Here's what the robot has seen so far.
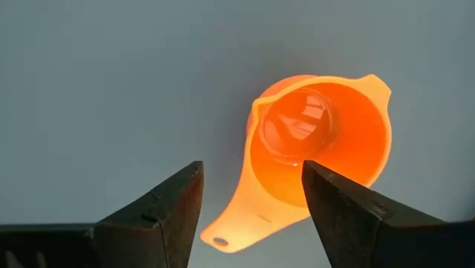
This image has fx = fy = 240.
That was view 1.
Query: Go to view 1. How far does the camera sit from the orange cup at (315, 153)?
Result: Estimated at 0.184 m.
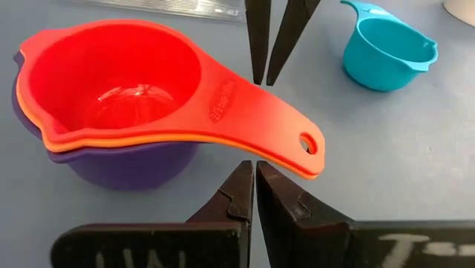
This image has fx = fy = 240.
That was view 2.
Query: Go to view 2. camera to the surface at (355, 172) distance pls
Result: The depth is 0.166 m.
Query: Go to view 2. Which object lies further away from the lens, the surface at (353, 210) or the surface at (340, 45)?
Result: The surface at (340, 45) is farther.
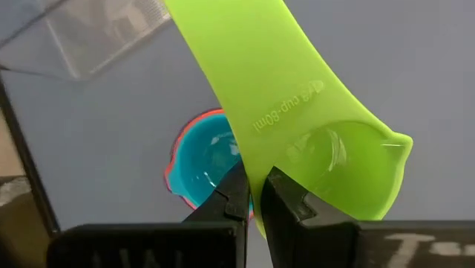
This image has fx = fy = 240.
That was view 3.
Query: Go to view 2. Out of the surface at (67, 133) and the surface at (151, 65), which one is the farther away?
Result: The surface at (151, 65) is more distant.
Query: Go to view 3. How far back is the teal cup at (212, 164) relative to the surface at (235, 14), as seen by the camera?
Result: About 0.094 m.
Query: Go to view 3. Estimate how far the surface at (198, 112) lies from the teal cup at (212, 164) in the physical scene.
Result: 0.061 m or so.
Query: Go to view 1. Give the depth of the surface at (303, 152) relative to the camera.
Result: Close to 0.185 m.
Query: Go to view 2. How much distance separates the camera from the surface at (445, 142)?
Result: Around 0.198 m.
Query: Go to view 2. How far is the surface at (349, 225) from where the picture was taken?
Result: Roughly 0.037 m from the viewpoint.
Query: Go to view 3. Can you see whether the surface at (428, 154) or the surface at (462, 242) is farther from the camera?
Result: The surface at (428, 154), it's more distant.
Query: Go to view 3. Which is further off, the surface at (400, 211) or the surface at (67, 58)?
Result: The surface at (67, 58) is more distant.
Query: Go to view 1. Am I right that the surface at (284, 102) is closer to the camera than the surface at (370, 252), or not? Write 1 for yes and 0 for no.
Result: 0
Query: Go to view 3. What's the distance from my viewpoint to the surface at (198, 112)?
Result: The depth is 0.229 m.
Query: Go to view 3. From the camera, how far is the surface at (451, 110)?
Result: It's 0.192 m away.
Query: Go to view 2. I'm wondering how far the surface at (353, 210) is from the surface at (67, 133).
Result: It comes to 0.155 m.
